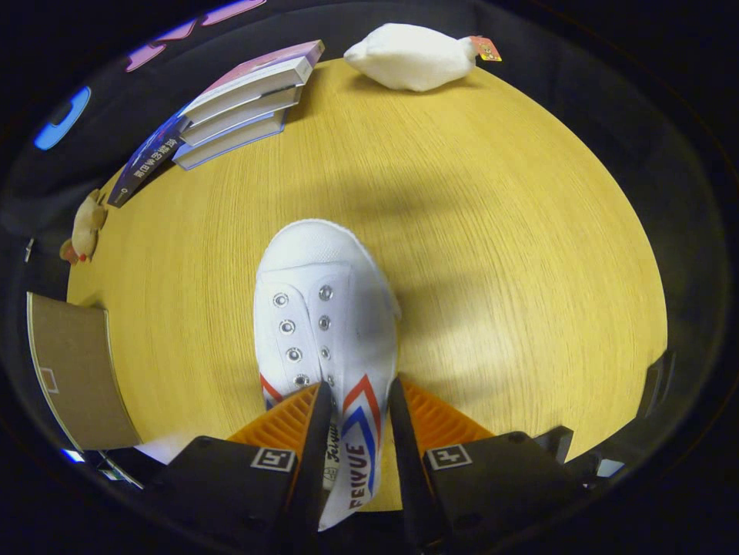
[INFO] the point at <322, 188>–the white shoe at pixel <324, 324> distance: 140 mm.
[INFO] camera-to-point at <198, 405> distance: 175 mm.
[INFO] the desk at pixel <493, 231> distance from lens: 174 mm.
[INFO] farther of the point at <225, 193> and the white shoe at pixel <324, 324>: The point at <225, 193>.
